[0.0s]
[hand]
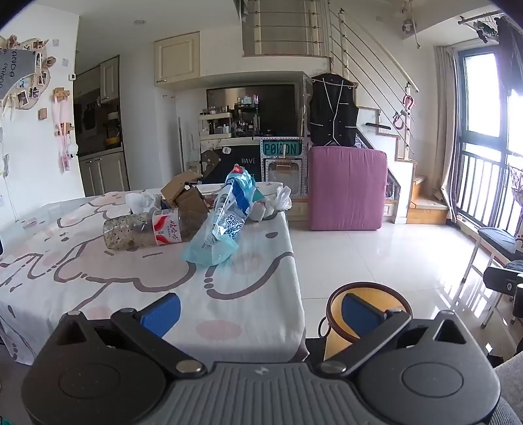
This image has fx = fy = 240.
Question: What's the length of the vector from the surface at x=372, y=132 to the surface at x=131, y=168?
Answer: roughly 254 centimeters

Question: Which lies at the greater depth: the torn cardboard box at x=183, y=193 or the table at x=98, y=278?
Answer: The torn cardboard box is the more distant one.

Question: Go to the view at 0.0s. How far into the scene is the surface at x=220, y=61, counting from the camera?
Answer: Approximately 184 centimeters.

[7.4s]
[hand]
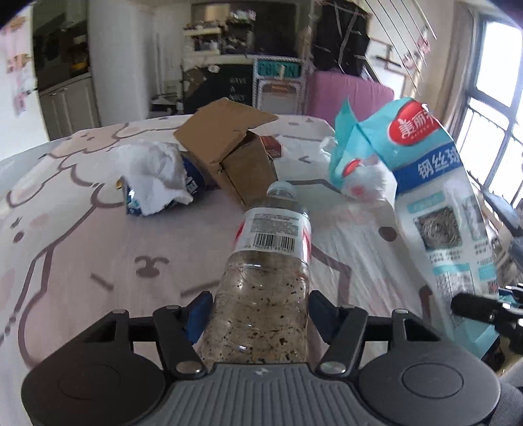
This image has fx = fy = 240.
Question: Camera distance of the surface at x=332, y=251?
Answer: Roughly 23 centimeters from the viewpoint.

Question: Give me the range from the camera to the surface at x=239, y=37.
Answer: About 157 centimeters from the camera.

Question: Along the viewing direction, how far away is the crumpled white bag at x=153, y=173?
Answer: The depth is 23 centimeters.

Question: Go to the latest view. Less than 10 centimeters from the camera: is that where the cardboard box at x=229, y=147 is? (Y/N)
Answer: N

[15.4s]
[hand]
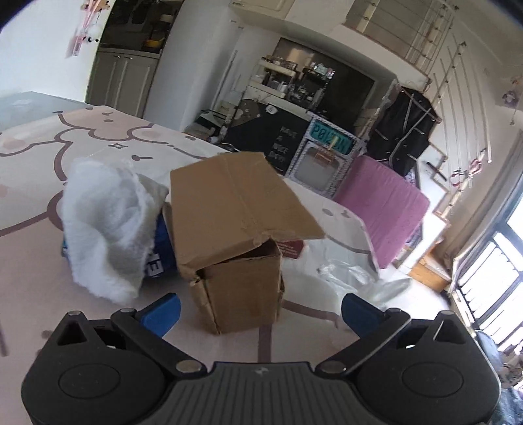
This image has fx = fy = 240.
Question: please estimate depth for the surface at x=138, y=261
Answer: Maybe 16 centimeters.

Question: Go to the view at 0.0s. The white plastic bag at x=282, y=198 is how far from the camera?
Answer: 54 centimeters, roughly.

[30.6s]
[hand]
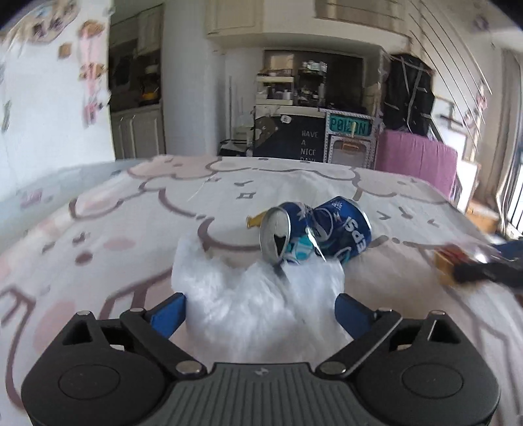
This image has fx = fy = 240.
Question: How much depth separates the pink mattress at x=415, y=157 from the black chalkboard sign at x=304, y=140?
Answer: Something like 39 centimeters.

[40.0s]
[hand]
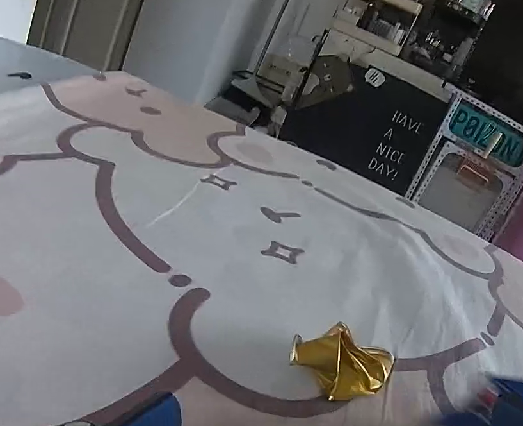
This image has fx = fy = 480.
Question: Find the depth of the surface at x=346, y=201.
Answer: Approximately 49 centimeters.

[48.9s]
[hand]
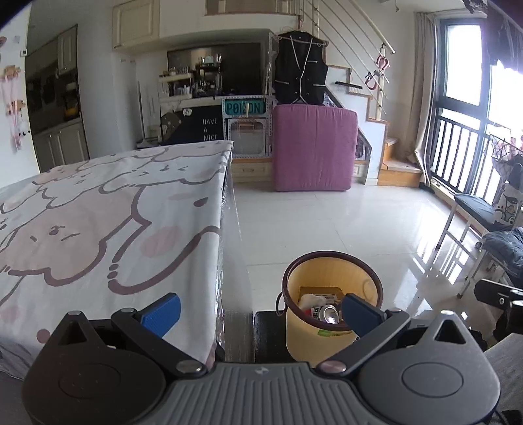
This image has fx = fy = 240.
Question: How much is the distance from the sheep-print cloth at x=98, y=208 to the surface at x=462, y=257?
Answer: Estimated: 207 centimeters.

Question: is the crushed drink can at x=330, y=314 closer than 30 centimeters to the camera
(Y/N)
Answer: N

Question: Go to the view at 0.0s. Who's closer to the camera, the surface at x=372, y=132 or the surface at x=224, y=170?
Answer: Looks like the surface at x=372, y=132.

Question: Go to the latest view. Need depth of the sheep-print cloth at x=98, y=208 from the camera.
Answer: The camera is 36 centimeters from the sheep-print cloth at x=98, y=208.

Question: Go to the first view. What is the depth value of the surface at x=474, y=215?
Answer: Roughly 202 centimeters from the viewpoint.

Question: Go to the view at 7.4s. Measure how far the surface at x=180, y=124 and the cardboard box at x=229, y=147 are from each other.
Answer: Somewhere around 34 centimeters.

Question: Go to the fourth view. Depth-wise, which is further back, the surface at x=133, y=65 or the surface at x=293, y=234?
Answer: The surface at x=133, y=65 is the farther one.

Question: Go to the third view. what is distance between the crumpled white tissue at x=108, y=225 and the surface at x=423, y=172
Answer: Around 219 centimeters, point to point.

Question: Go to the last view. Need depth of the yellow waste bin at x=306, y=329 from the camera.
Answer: Depth: 51 centimeters.

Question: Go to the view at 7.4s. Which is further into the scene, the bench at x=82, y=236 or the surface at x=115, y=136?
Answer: The surface at x=115, y=136 is further away.

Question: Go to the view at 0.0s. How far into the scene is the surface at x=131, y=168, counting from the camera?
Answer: The surface at x=131, y=168 sits about 238 centimeters away.

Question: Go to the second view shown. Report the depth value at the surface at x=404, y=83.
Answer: 165 centimeters, roughly.

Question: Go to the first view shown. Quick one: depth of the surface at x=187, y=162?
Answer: Roughly 276 centimeters.

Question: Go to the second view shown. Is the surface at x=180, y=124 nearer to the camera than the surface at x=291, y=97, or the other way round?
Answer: It's the surface at x=180, y=124.

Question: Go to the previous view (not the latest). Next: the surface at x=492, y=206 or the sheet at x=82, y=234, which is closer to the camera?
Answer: That would be the sheet at x=82, y=234.

